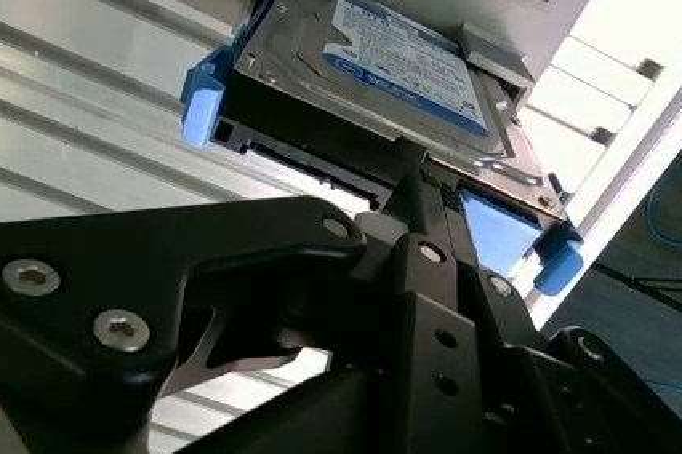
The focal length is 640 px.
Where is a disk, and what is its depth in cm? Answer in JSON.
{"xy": [380, 63], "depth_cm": 21.1}
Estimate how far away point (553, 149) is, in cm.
33.8
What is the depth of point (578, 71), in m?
0.314
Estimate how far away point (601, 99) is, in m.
0.323
